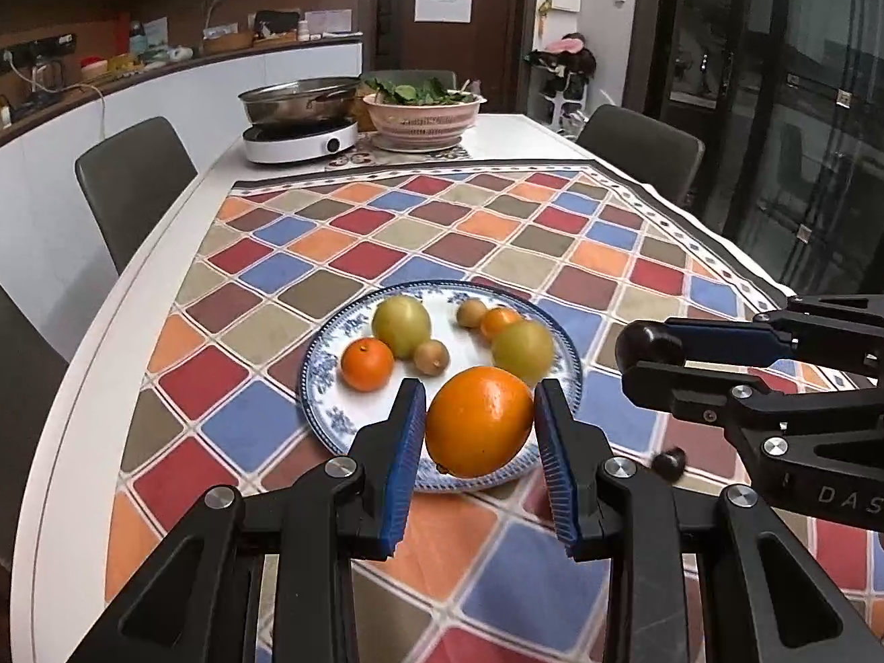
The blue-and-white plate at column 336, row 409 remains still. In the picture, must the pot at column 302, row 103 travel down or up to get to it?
Down

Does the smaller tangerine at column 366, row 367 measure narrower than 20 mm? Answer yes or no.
No

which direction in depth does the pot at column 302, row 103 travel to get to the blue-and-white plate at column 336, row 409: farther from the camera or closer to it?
Closer

